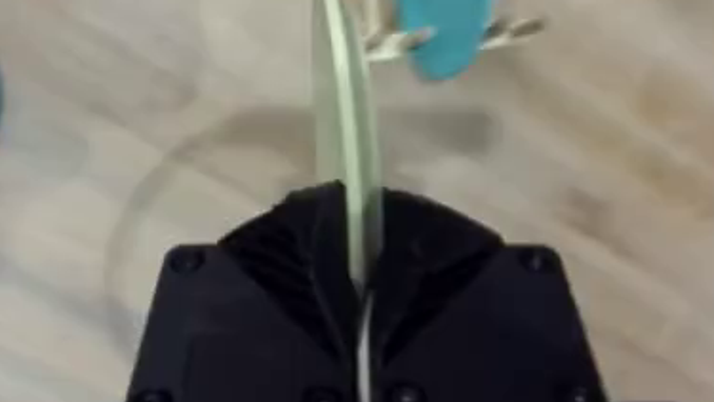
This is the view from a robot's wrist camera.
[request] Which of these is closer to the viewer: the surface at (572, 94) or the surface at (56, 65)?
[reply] The surface at (56, 65)
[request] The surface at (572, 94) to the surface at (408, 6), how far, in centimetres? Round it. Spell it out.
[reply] Fourteen centimetres
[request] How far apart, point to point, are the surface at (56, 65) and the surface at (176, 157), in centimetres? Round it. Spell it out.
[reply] Nine centimetres
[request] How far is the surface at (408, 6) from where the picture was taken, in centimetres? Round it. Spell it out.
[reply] Forty-three centimetres
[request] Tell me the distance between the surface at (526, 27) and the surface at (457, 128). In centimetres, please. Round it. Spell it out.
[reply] Eight centimetres
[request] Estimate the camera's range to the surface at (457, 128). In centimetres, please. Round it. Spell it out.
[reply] Forty-seven centimetres
